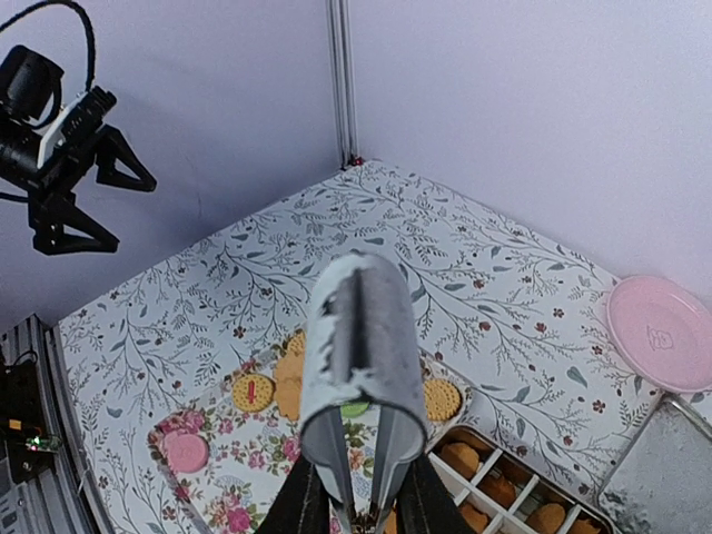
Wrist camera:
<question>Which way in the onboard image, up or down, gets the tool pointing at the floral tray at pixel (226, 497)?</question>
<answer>down</answer>
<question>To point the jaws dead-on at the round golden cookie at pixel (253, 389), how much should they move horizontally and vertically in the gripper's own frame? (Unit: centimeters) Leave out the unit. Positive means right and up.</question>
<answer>-11.3, -19.7</answer>
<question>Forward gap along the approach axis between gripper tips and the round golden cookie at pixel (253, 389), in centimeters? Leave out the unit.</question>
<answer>22.8</answer>
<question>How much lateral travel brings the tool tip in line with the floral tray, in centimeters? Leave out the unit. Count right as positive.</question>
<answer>-12.5</answer>
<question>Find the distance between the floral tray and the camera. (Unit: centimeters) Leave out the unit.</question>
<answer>29.7</answer>
